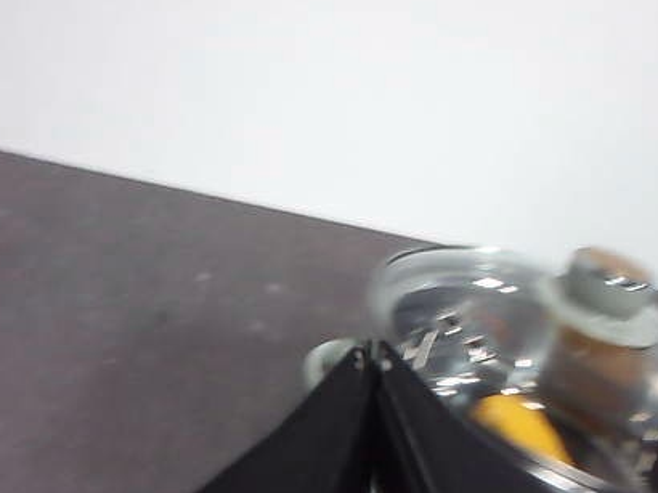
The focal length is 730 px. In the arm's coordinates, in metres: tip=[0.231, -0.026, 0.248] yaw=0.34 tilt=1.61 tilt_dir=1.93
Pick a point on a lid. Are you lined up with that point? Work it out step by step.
Lid: pixel (546, 381)
Where the gripper would land if it went straight down: below the picture
Error right in the picture ≈ 0.167 m
Error up in the picture ≈ 0.320 m
Picture right, in the arm's axes = (cos(yaw), sin(yaw)) = (cos(0.34), sin(0.34)) = (0.943, 0.333)
Picture up, in the arm's axes = (-sin(yaw), cos(yaw)) = (-0.333, 0.943)
Move = error right × picture right + error up × picture up = 0.167 × (0.943, 0.333) + 0.320 × (-0.333, 0.943) = (0.051, 0.357) m
Target = tip + move = (0.231, -0.026) + (0.051, 0.357) = (0.282, 0.331) m
Length of the move = √(0.051² + 0.357²) = 0.361 m
Lined up (within 0.02 m)? 0.361 ≥ 0.02, so no
